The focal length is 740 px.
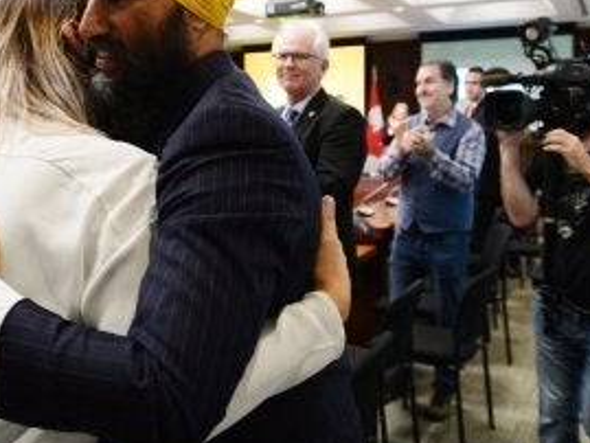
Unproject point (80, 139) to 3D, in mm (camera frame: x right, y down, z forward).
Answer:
(-232, -89, 773)

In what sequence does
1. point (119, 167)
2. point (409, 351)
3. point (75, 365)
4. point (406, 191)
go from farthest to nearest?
point (406, 191) → point (409, 351) → point (119, 167) → point (75, 365)

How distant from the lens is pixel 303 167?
82 cm

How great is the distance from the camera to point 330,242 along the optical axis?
3.17ft

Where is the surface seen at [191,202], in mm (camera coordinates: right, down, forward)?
(-99, -18, 700)

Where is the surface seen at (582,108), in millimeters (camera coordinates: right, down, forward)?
(832, -340, 2390)

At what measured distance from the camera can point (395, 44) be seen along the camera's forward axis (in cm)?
1322

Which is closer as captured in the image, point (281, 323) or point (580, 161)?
point (281, 323)

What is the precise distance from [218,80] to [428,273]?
3.21 metres

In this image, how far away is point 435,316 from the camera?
395 cm

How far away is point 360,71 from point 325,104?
1063cm

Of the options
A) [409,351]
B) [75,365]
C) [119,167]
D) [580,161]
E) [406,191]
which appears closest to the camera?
[75,365]

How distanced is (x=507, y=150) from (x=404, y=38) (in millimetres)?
10953

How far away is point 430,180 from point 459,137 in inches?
14.3

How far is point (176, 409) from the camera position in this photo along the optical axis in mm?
654

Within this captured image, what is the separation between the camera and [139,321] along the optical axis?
669 mm

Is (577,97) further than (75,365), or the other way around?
(577,97)

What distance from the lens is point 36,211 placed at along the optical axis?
733 millimetres

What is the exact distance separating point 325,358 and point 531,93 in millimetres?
1855

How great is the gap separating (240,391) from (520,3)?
1001 centimetres

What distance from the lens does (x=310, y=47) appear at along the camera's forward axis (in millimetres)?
2912

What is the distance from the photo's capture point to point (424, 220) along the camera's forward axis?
3.78 m

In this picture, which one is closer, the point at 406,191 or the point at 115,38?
the point at 115,38
